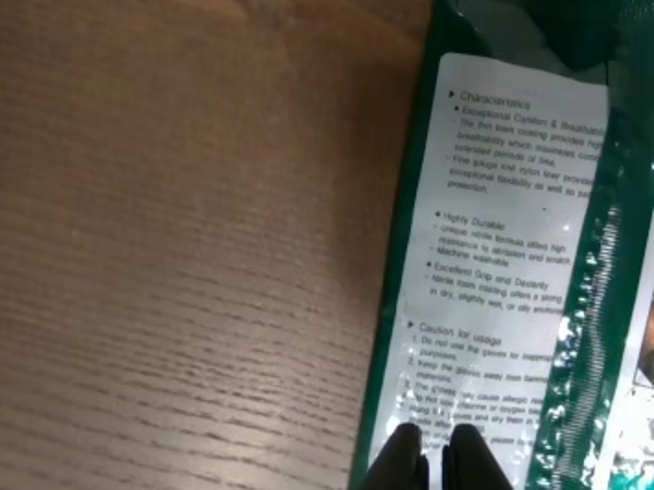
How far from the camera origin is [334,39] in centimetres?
18.4

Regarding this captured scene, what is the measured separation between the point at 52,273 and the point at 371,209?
0.318 ft

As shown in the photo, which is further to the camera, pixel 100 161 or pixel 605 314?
pixel 100 161

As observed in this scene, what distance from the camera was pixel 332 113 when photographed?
18.5 centimetres

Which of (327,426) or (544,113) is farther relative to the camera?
(327,426)

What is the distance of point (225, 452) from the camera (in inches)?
7.63

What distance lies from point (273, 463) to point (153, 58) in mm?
129

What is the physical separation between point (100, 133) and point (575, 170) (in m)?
0.14

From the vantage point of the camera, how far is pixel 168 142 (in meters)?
0.19

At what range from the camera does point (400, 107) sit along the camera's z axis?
0.602ft

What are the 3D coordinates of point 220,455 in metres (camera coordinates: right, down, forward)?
(-0.032, 0.066, 0.194)

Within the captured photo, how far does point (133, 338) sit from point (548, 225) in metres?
0.13

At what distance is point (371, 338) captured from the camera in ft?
0.62

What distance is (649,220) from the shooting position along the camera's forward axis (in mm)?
164

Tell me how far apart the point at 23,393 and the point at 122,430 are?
31mm

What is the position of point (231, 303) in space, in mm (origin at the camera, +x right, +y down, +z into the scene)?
(-28, 18, 191)

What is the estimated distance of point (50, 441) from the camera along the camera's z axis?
19.7cm

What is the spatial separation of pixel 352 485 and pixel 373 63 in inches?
5.18

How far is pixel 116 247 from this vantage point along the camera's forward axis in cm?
19.2

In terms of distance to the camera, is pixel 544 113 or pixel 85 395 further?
pixel 85 395

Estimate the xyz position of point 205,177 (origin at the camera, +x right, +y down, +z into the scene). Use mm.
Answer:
(-36, -20, 189)
